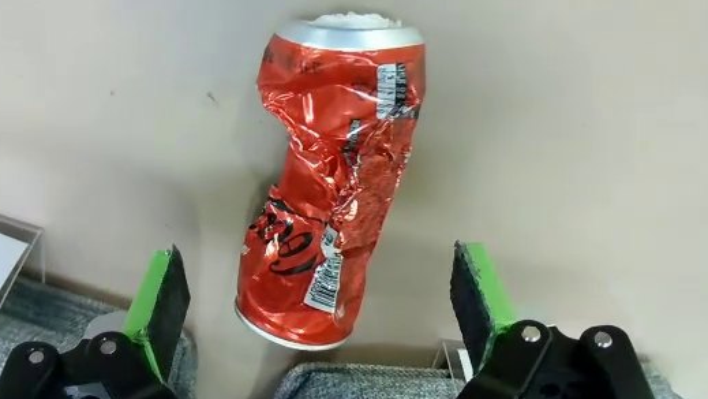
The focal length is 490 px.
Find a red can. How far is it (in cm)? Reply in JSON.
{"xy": [334, 187], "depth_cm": 17.2}
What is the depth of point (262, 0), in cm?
19.3
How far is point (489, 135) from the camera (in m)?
0.210
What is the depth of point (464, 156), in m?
0.212
